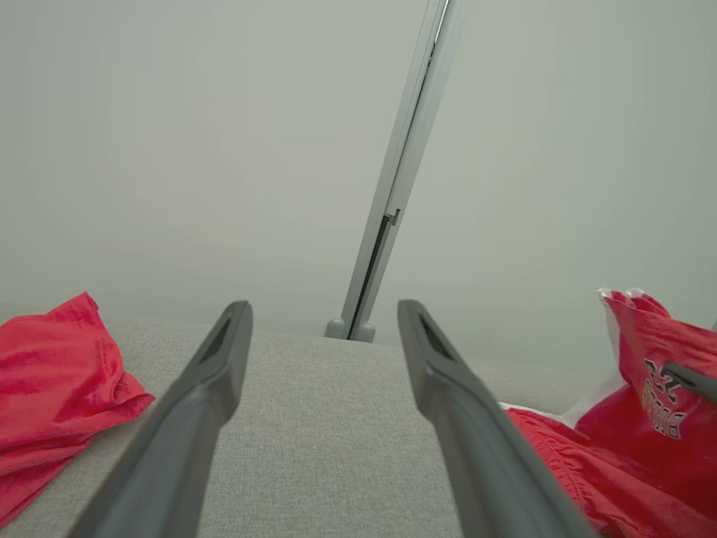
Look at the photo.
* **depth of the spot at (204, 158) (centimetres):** 62.7
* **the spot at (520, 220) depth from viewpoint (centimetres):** 79.5
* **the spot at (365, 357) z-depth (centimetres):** 44.4
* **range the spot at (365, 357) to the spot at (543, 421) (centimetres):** 19.5
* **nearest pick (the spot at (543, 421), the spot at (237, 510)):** spot at (237, 510)
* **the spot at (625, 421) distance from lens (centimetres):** 33.6
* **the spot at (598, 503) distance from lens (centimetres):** 26.6
